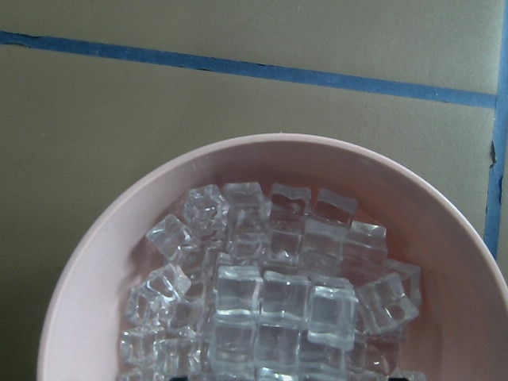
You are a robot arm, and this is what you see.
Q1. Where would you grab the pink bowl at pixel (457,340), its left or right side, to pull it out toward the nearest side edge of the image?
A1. Right

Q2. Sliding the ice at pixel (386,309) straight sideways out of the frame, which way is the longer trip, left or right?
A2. Left

